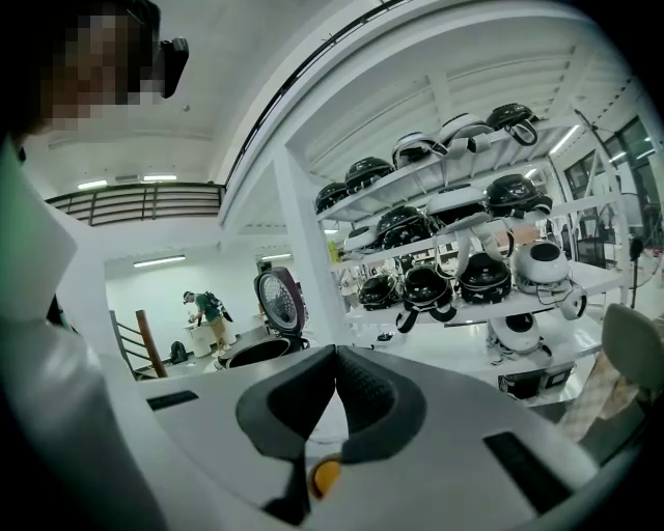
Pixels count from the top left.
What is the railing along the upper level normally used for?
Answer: Stopping people from falling
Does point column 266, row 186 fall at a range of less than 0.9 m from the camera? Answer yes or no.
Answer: no
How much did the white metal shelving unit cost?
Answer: The photo can't show what the shelving cost.
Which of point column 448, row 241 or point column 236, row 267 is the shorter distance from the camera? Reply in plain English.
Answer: Point column 448, row 241 is nearer the lens.
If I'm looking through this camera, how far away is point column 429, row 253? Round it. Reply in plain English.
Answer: The depth is 5.4 m.
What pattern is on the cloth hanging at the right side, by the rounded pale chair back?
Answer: A checked pattern
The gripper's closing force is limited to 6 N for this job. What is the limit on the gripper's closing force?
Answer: 6 N
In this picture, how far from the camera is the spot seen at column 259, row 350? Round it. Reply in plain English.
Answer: Approximately 0.6 m.
